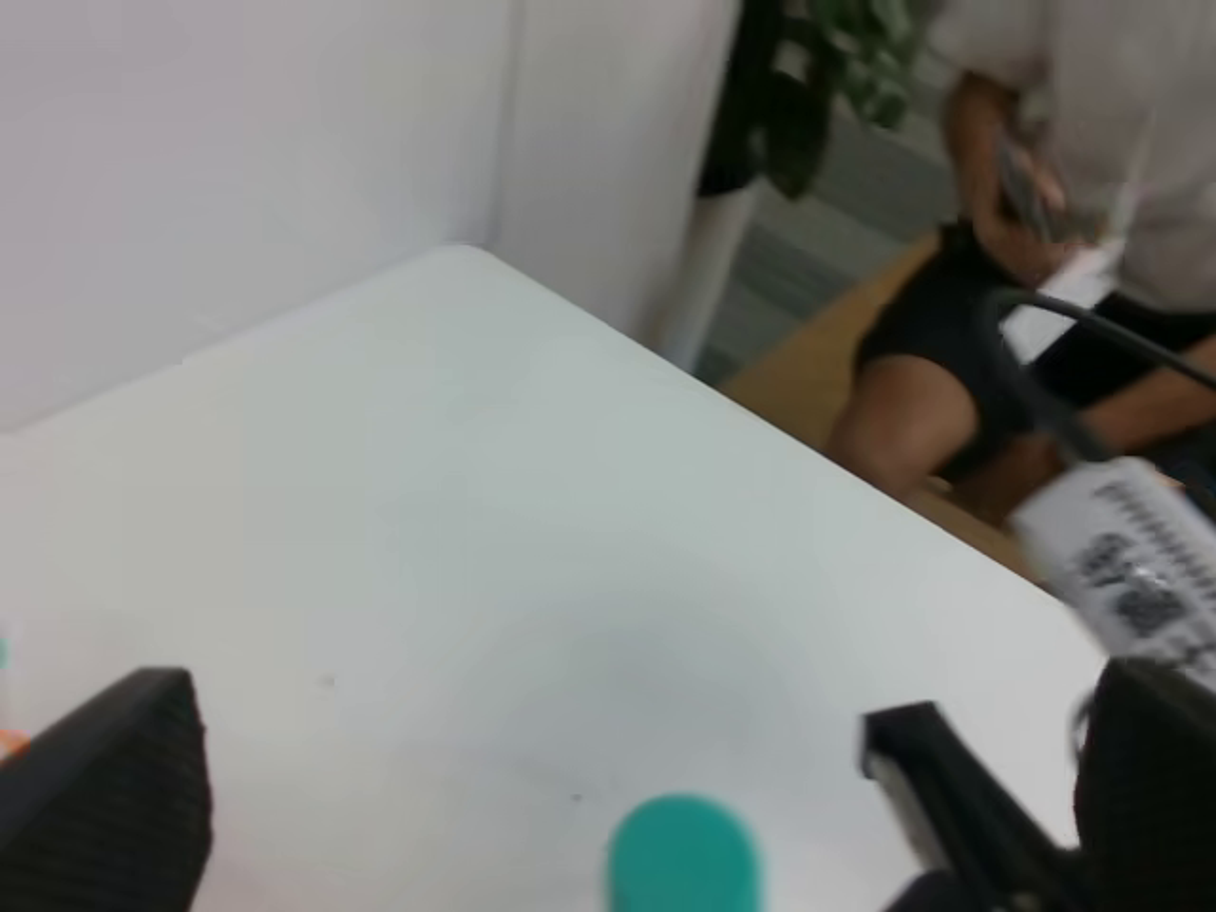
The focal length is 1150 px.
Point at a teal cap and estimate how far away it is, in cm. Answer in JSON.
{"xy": [686, 859], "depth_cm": 14.5}
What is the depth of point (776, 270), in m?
2.180
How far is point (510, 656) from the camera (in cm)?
54.3
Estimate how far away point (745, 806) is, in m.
0.510
